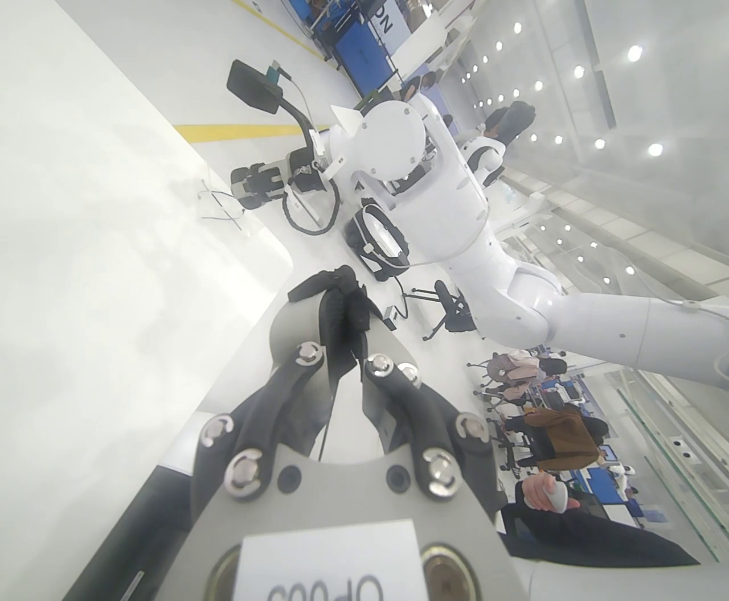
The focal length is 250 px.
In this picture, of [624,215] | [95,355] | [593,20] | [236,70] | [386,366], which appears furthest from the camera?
[624,215]

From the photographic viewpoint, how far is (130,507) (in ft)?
0.73

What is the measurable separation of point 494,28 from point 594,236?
464.9 cm

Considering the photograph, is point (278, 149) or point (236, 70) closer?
point (236, 70)

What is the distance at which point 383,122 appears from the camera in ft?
0.87

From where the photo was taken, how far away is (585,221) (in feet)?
16.66

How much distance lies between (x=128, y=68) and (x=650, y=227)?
7.07m

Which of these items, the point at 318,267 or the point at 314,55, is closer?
the point at 318,267

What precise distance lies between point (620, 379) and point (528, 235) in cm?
322.7

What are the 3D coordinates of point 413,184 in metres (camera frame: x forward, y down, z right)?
(0.308, -0.139, 0.077)

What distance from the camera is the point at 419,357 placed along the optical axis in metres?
2.47

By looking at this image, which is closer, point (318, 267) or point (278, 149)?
point (318, 267)

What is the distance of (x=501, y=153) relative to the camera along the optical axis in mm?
1786

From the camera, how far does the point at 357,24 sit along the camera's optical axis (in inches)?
181.59

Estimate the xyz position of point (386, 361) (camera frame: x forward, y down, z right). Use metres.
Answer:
(0.090, 0.023, 0.013)

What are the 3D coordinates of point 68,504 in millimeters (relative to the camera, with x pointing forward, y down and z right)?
(190, 154, -211)

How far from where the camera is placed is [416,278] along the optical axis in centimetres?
323.6

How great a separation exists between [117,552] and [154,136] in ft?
1.65

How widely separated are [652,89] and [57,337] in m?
6.15

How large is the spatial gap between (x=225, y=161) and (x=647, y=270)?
6490 mm

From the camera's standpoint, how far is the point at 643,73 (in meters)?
3.46

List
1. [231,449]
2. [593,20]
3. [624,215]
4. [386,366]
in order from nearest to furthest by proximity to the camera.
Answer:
[231,449] < [386,366] < [593,20] < [624,215]

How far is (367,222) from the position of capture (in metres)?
2.17
